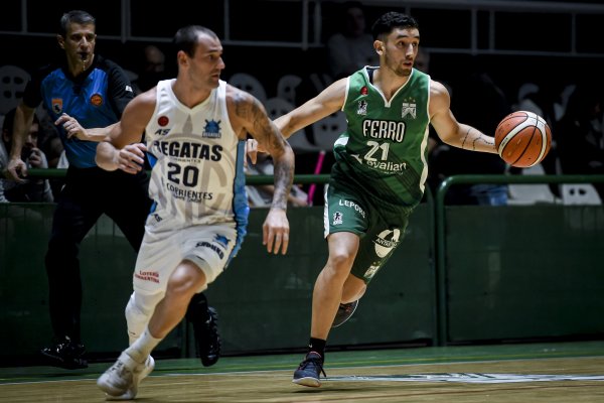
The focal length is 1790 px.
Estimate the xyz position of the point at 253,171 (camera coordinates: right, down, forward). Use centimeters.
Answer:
(-48, -29, 1759)

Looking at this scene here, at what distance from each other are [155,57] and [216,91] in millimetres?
7251

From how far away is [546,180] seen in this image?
686 inches

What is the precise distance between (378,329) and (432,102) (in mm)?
4863

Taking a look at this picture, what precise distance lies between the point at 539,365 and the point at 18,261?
179 inches

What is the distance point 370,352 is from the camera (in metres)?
16.5

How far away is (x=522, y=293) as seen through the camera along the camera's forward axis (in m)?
17.7

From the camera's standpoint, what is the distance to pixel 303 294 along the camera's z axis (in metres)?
16.6

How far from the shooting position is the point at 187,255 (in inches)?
399

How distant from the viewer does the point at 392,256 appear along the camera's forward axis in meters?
16.9

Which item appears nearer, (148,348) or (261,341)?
(148,348)

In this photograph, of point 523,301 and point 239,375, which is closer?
point 239,375

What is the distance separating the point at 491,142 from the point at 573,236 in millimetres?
5617

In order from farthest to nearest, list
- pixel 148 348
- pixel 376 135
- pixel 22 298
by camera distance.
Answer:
pixel 22 298 > pixel 376 135 > pixel 148 348

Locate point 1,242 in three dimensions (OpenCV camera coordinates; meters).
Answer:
(-2.54, 0.35, 15.16)

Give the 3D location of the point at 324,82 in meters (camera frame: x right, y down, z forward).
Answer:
(0.24, -1.27, 19.09)

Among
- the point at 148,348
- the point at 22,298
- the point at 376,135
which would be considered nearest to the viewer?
the point at 148,348

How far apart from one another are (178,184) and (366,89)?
2.48 meters

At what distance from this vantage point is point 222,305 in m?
16.2

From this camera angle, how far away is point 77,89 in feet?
45.8

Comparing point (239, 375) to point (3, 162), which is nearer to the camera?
point (239, 375)

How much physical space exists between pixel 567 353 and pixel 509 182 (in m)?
2.17

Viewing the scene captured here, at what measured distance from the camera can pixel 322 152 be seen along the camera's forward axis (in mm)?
19152
